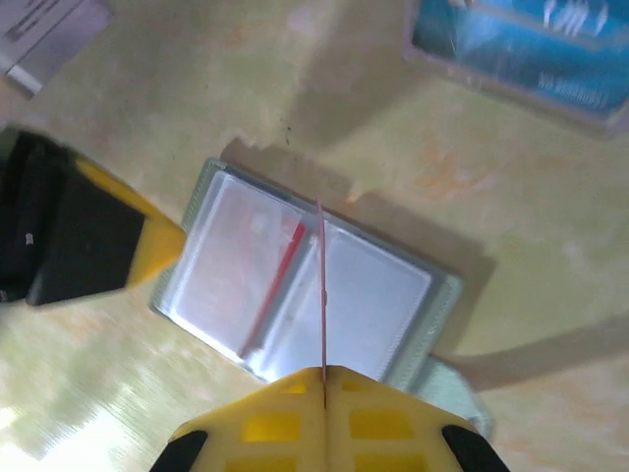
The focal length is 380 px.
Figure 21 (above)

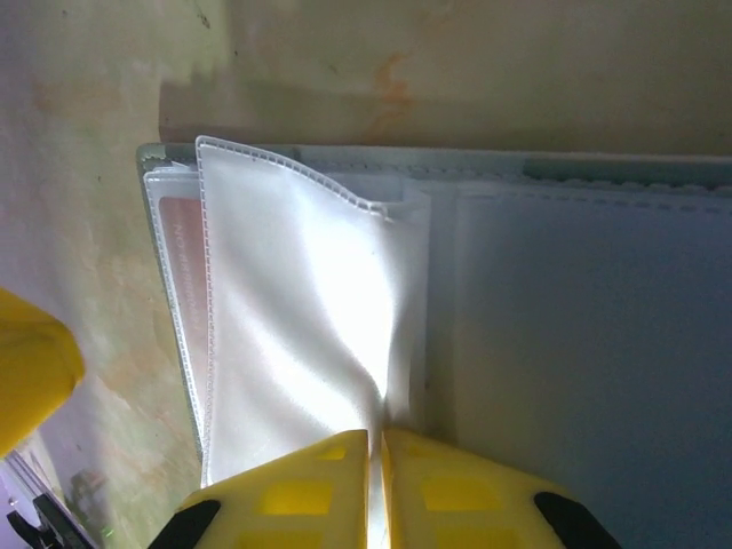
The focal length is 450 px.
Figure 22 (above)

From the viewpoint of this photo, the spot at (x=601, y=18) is 5.3cm away.
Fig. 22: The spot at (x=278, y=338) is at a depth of 10.2cm.
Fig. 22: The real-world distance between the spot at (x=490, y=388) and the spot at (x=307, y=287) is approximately 4.0cm.
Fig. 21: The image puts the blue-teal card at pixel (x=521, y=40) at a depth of 15.8cm.
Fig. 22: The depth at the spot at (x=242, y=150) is 9.0cm.
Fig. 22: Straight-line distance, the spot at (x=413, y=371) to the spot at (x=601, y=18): 6.0cm.
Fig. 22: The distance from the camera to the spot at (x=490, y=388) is 7.5cm.
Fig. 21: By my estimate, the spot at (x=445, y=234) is 19.0cm from the camera.
